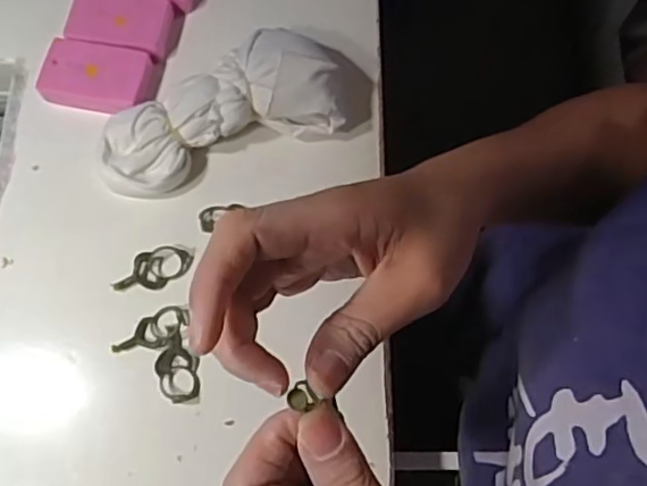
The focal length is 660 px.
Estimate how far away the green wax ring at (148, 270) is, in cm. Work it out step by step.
Opposite edges: (111, 284), (194, 258)
Actual size: about 5.5 cm
Apparent size = sqrt((194 - 111)^2 + (284 - 258)^2) = 87 px
Distance from the camera = focal length * actual size / apparent size = 660 * 5.5 / 87 = 41.7 cm
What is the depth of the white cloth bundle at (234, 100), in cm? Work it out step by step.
Opposite edges: (100, 152), (339, 66)
Actual size: about 16.6 cm
Apparent size = sqrt((339 - 100)^2 + (152 - 66)^2) = 254 px
Distance from the camera = focal length * actual size / apparent size = 660 * 16.6 / 254 = 43.1 cm
